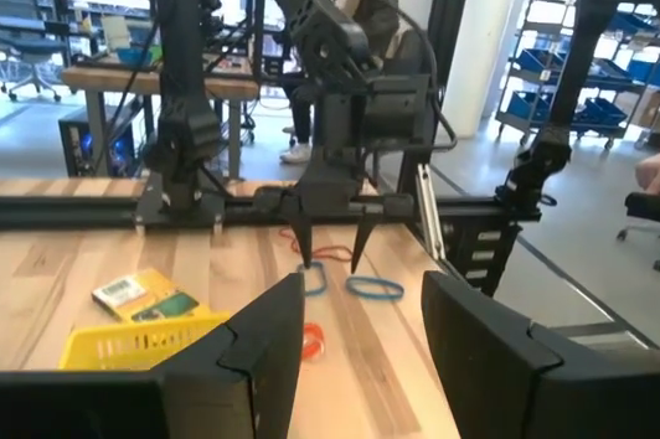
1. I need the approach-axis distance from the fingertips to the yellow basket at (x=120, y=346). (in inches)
7.2
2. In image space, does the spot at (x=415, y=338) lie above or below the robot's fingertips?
below
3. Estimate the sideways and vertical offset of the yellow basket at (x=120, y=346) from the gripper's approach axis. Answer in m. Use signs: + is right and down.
[-0.188, 0.160]
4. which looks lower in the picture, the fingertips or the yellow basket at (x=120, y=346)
the yellow basket at (x=120, y=346)
